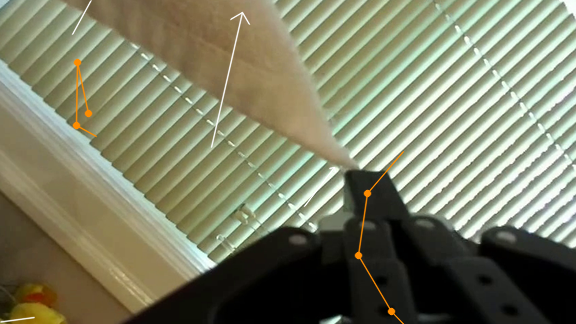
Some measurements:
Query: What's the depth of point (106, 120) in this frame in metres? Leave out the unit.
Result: 0.621
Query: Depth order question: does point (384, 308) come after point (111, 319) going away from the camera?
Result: no
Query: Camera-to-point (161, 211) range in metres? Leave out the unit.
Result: 0.650
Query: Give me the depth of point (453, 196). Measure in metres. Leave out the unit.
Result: 0.685
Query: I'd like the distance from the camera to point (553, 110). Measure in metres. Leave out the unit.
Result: 0.677
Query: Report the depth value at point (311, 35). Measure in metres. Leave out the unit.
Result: 0.627
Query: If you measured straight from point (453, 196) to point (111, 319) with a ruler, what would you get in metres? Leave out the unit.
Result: 0.479
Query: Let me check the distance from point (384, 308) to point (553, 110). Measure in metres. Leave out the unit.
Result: 0.684
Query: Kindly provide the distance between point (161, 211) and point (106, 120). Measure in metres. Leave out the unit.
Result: 0.135
